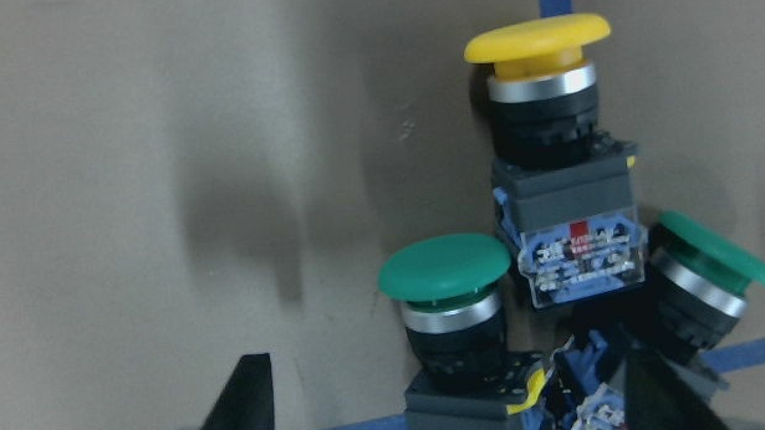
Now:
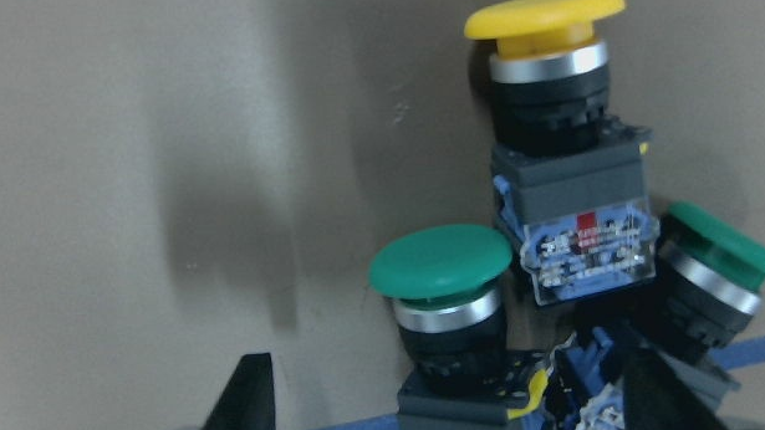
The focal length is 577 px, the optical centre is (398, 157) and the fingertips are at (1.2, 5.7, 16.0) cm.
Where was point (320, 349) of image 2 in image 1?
[332, 351]
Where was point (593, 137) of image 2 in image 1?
[585, 151]
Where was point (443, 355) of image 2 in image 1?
[447, 355]
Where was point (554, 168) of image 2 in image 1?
[548, 180]
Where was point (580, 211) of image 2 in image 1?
[572, 220]
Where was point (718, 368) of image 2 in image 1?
[709, 369]
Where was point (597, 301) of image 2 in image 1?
[591, 304]
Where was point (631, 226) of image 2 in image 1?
[620, 234]
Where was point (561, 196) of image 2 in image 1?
[555, 207]
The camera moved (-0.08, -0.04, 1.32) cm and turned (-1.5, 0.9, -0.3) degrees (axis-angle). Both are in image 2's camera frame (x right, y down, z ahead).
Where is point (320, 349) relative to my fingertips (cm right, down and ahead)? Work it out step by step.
Same point in image 1: (332, 351)
Lens distortion: small
Without the rotation = (332, 351) rotated by (1.5, -0.9, 0.3) degrees = (322, 334)
Shift in y = 334 - 349 = -15 px
Pixels from centre = 334 - 157 = 177 px
Depth = (focal length · move down - pixels from centre · move ahead) / shift = (577 · (-0.04) - 177 · 1.32) / (-15) = (-23.08 - 233.64) / (-15) = -256.72 / (-15) = 17.1 cm
Right of the camera = (x - centre x) · depth / focal length = (320 - 398) · 17.1 / 577 = -2.3 cm
Down from the camera = (y - centre y) · depth / focal length = (349 - 157) · 17.1 / 577 = 5.7 cm
From the fingertips = (right, down, depth) - fingertips = (-2.3, 5.7, 17.1) - (1.2, 5.7, 16.0) = (-3.5, 0.0, 1.1) cm
Is that point where the fingertips would close? maybe
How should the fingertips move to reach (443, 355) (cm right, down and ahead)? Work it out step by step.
Same point in image 1: (447, 355)
Lens distortion: small
Without the rotation = (447, 355) rotated by (1.5, -0.9, 0.3) degrees = (437, 338)
Shift in y = 338 - 355 = -17 px
Pixels from centre = 338 - 157 = 181 px
Depth = (focal length · move down - pixels from centre · move ahead) / shift = (577 · (-0.04) - 181 · 1.32) / (-17) = (-23.08 - 238.92) / (-17) = -262 / (-17) = 15.4 cm
Right of the camera = (x - centre x) · depth / focal length = (443 - 398) · 15.4 / 577 = 1.2 cm
Down from the camera = (y - centre y) · depth / focal length = (355 - 157) · 15.4 / 577 = 5.3 cm
From the fingertips = (right, down, depth) - fingertips = (1.2, 5.3, 15.4) - (1.2, 5.7, 16.0) = (0.0, -0.4, -0.6) cm
Is that point where the fingertips would close? yes
